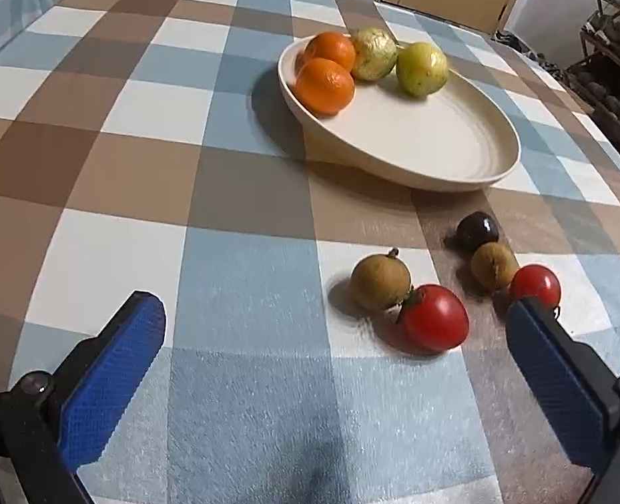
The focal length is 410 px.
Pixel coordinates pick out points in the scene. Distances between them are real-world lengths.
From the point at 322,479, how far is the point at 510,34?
307.4 cm

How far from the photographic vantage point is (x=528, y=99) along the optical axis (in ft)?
1.624

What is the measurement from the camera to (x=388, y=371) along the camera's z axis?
198 millimetres

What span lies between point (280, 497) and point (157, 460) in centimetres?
5.1

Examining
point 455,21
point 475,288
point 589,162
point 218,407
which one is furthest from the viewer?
point 455,21

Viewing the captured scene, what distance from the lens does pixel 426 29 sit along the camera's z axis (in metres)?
0.571

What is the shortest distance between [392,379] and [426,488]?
0.059m

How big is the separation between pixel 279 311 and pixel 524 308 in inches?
5.08

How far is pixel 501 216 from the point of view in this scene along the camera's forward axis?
0.301 metres

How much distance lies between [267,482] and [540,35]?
3.019 meters

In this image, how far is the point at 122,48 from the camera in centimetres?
32.3

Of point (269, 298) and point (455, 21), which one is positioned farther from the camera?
point (455, 21)

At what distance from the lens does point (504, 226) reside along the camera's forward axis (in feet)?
0.966

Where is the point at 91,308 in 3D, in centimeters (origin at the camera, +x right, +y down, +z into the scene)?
(-10.5, 3.1, 17.8)

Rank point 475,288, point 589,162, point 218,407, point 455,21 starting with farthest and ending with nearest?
point 455,21 > point 589,162 > point 475,288 > point 218,407

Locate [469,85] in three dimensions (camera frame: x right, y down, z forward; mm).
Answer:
(168, -171, 382)

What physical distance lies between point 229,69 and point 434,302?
272 millimetres

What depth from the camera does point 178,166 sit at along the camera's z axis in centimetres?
25.0

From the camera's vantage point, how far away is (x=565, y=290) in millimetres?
264

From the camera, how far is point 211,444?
0.514 feet

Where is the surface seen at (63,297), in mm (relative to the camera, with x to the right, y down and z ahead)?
(-120, 27, 176)

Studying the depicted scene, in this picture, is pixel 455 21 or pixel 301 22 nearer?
pixel 301 22

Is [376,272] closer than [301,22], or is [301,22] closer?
[376,272]
